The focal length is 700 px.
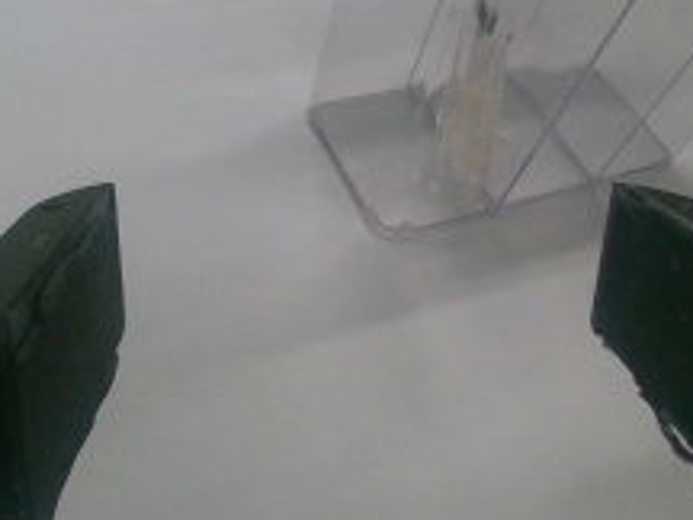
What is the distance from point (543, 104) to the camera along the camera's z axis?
18.4cm

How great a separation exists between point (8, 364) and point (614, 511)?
0.161m

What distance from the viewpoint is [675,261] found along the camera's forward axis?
0.086 meters

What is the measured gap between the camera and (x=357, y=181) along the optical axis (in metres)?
0.220

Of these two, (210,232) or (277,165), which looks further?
(277,165)

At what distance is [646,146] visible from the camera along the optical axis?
0.239 meters

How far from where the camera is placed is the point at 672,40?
184 mm

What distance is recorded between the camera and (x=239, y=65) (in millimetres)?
243

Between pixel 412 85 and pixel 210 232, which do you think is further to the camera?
pixel 210 232

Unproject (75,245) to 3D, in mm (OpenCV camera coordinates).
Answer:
(-32, -2, 79)

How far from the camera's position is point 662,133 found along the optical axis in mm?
233

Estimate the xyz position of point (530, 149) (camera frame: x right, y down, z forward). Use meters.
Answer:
(0.052, -0.032, 0.203)

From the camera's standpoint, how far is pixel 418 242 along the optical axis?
21.5 cm

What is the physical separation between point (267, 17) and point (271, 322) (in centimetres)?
13.4

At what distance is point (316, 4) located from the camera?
27.4 cm

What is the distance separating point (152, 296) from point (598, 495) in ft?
0.407

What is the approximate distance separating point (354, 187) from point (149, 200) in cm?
6.4

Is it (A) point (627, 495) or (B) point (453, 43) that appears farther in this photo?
(A) point (627, 495)

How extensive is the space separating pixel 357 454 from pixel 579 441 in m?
0.060

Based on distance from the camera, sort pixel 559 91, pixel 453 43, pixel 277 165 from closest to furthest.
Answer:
pixel 453 43 < pixel 559 91 < pixel 277 165

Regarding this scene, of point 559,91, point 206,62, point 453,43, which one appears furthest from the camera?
point 206,62

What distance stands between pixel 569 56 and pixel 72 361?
0.139 meters

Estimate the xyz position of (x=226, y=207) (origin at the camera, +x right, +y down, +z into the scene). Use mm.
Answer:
(-36, -16, 206)
